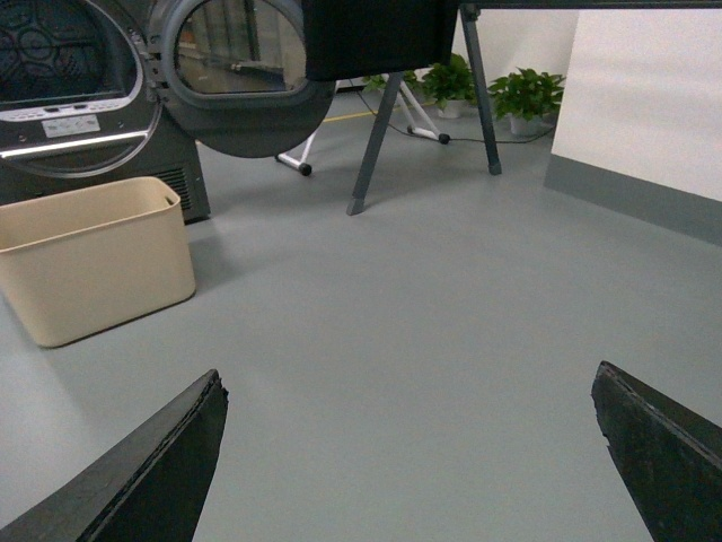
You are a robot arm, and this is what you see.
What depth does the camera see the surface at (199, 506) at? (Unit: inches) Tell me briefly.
The depth of the surface at (199, 506) is 3.5 inches.
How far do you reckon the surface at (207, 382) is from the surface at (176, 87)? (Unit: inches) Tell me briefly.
The real-world distance between the surface at (207, 382) and the surface at (176, 87) is approximately 50.2 inches.
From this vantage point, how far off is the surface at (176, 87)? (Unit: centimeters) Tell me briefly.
The z-distance from the camera to the surface at (176, 87) is 116.6 centimeters.
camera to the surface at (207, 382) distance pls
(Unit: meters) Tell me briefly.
From where the picture was taken, the surface at (207, 382) is about 0.092 meters away.
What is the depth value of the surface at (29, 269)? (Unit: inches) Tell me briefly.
The surface at (29, 269) appears at a camera distance of 33.5 inches.
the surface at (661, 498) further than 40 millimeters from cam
Yep.
